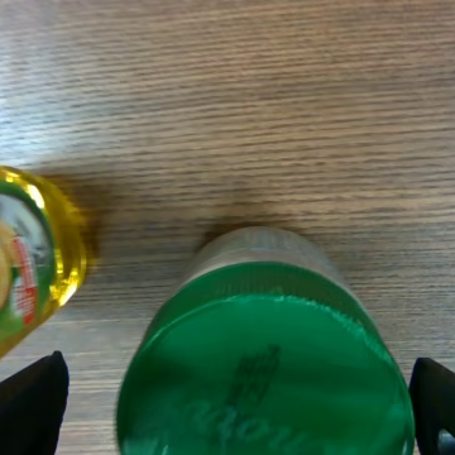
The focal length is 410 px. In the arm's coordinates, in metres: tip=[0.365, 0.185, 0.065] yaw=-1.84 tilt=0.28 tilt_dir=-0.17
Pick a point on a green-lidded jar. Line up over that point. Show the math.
Green-lidded jar: pixel (264, 374)
Spot straight below the gripper: (236, 377)
Error right in the picture: about 0.006 m
Error up in the picture: about 0.007 m
Picture right, in the arm's axes = (cos(yaw), sin(yaw)) = (cos(-1.84), sin(-1.84)) = (-0.266, -0.964)
Picture up, in the arm's axes = (-sin(yaw), cos(yaw)) = (0.964, -0.266)
Move = error right * picture right + error up * picture up = 0.006 * (-0.266, -0.964) + 0.007 * (0.964, -0.266) = (0.005, -0.008) m
Goal = tip + move = (0.365, 0.185) + (0.005, -0.008) = (0.370, 0.177) m
Length of the move = sqrt(0.005^2 + (-0.008)^2) = 0.009 m
Lined up before moving (within 0.02 m)? 0.009 < 0.02, so yes
